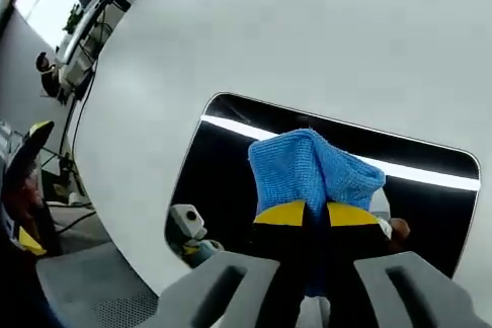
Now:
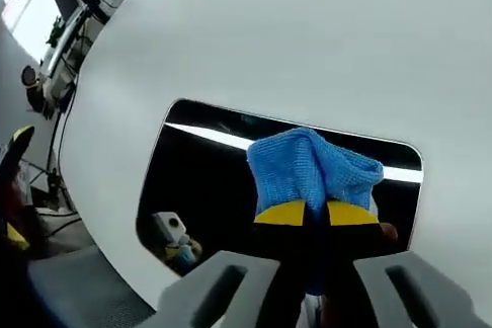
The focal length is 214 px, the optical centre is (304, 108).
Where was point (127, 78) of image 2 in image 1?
[148, 66]
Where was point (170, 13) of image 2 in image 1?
[195, 2]
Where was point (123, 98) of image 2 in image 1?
[143, 87]
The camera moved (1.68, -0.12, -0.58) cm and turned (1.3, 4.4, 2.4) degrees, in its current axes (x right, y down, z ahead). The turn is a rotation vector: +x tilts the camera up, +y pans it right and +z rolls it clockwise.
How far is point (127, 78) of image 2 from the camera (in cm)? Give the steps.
Match in image 1: (148, 66)
Lens distortion: too large to triangulate
Depth ≈ 23.6 cm
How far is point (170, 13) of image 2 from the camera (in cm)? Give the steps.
Match in image 1: (195, 2)
Lens distortion: too large to triangulate
Depth ≈ 27.6 cm
